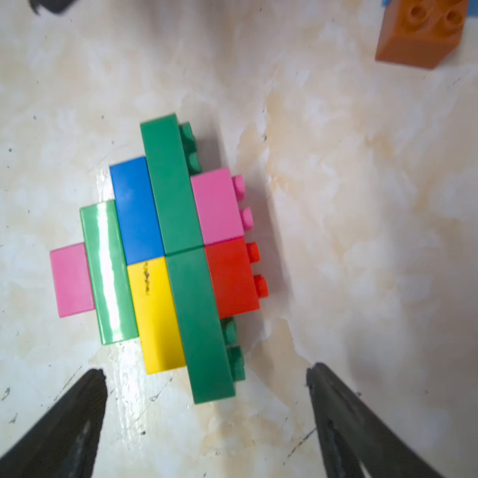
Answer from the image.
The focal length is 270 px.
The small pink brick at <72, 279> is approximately 19mm in width.
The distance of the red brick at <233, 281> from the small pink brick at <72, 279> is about 80mm.
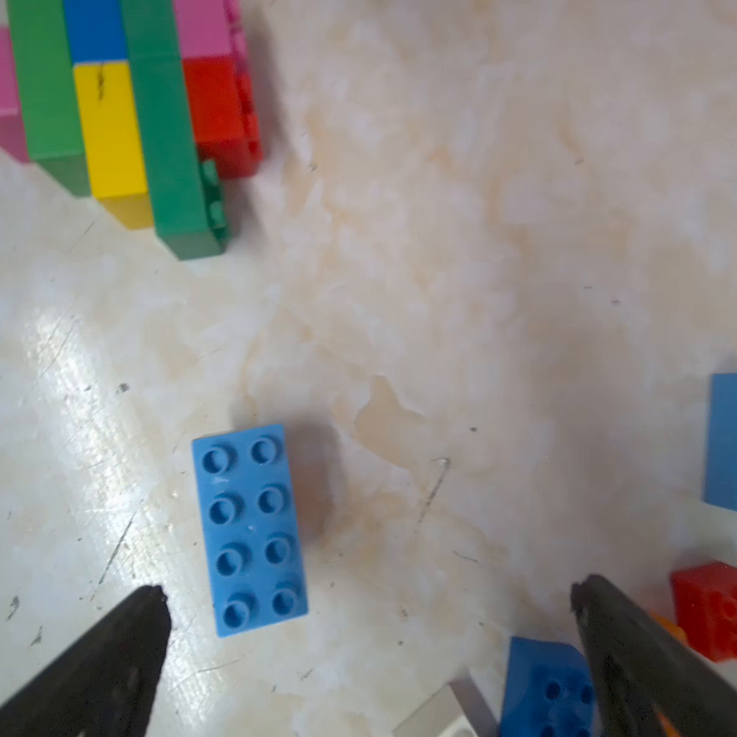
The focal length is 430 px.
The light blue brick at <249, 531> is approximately 31mm in width.
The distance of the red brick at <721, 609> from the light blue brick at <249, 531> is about 215mm.
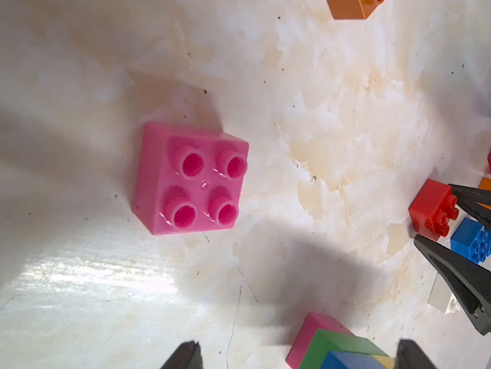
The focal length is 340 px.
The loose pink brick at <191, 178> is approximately 36mm in width.
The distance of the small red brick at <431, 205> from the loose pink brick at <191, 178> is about 210mm.
